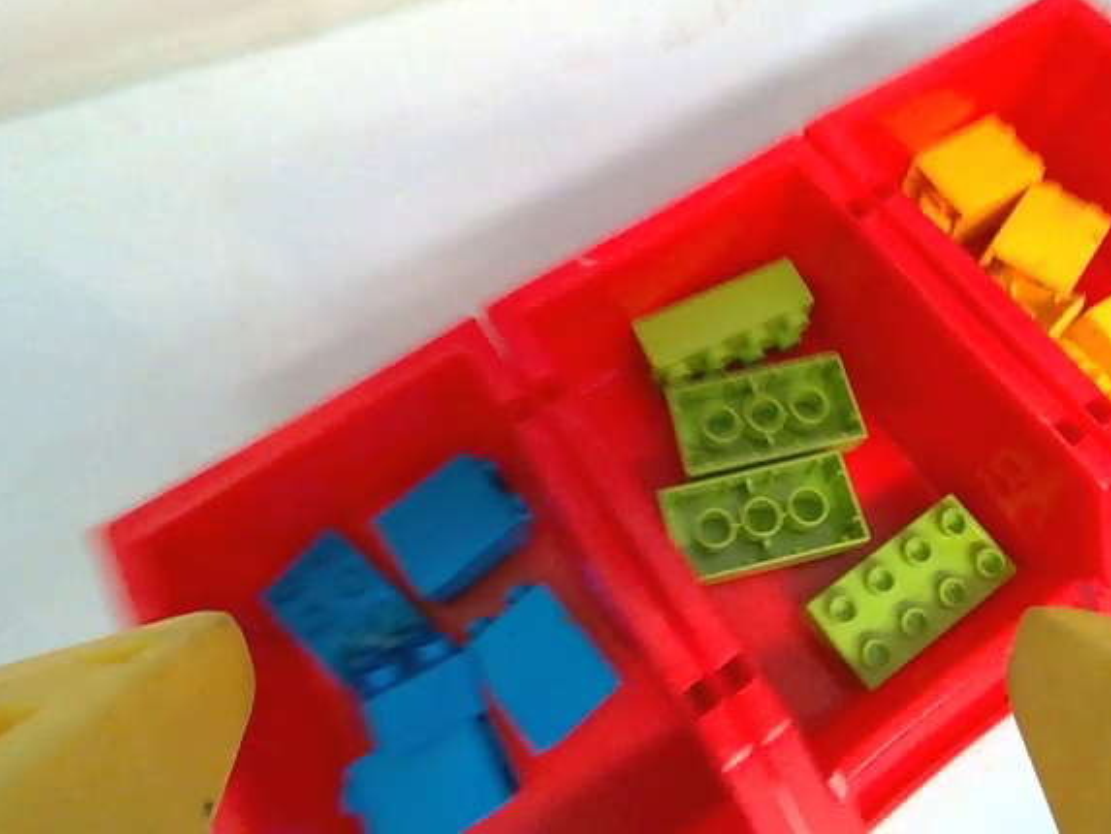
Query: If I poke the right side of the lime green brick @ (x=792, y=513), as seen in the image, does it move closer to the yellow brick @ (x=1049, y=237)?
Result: No
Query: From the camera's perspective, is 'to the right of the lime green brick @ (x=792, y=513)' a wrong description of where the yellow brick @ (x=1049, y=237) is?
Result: No
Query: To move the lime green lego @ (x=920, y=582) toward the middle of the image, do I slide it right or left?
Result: Left
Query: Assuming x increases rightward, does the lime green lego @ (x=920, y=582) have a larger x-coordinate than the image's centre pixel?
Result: Yes
